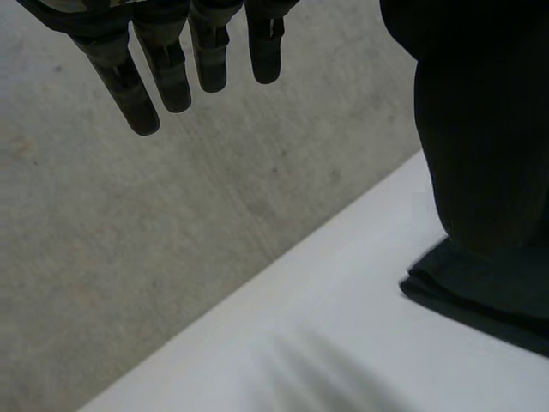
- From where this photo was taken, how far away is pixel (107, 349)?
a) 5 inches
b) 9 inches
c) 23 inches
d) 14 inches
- c) 23 inches
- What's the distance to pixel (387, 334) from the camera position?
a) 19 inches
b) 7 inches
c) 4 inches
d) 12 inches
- d) 12 inches
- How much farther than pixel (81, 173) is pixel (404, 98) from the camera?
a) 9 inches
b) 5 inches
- a) 9 inches
